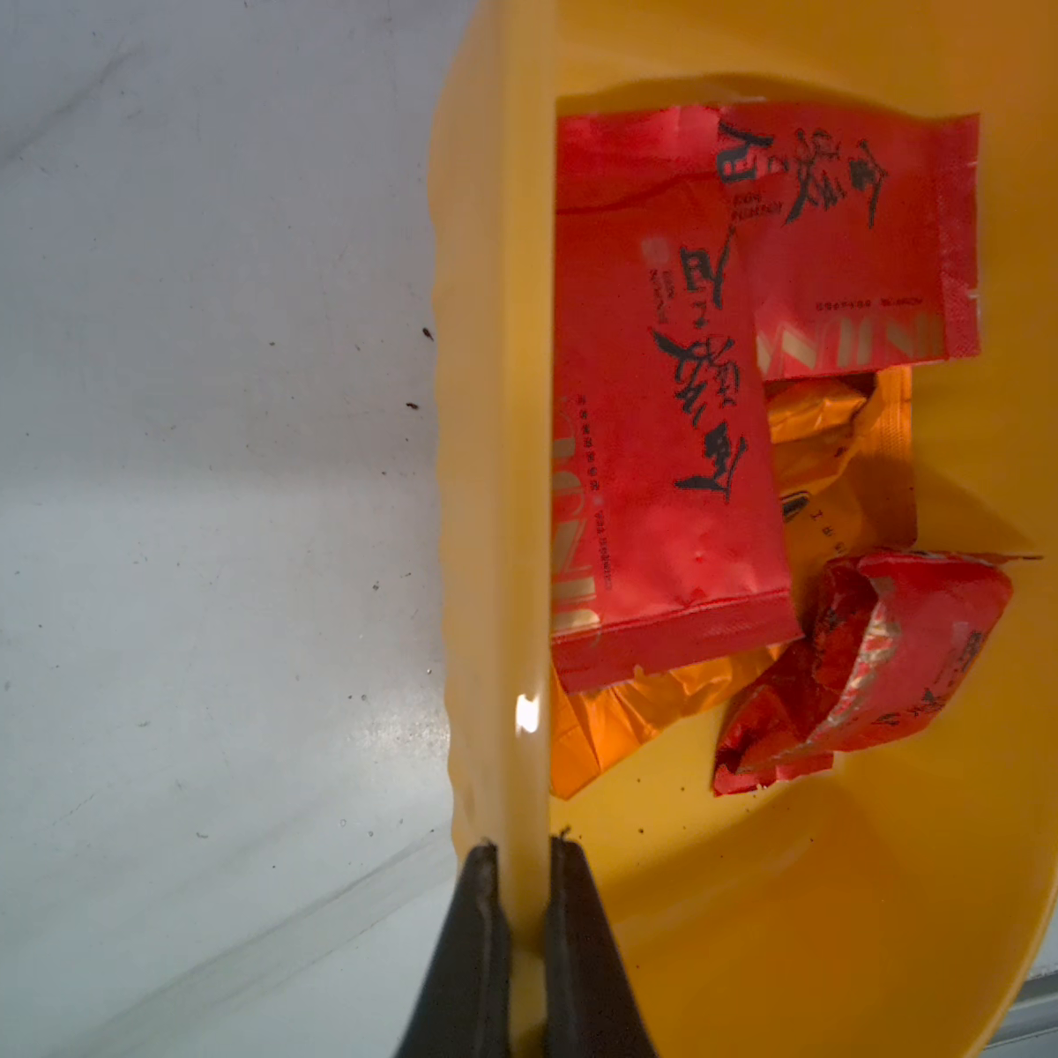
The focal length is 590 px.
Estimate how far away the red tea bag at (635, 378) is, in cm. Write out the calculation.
Actual size ≈ 13.3 cm
Edges: (596, 117), (679, 665)
Size in pixels = √((679 − 596)² + (665 − 117)²) = 554 px
Distance = focal length × actual size / size in pixels = 590 × 13.3 / 554 = 14.2 cm
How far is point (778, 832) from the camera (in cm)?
22.4
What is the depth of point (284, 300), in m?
0.176
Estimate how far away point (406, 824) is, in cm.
21.3
